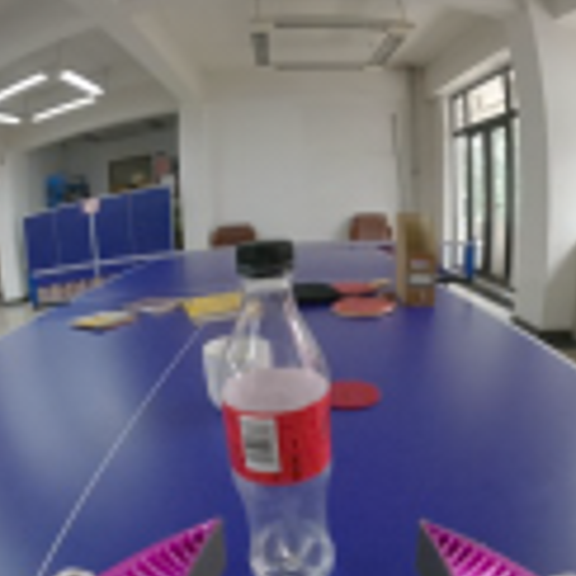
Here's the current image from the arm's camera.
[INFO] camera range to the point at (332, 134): 6.649 m
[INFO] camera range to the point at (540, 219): 2.940 m
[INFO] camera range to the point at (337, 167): 6.754 m
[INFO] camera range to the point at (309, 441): 0.216 m
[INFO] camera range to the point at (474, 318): 0.972 m
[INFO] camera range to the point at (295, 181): 6.795 m
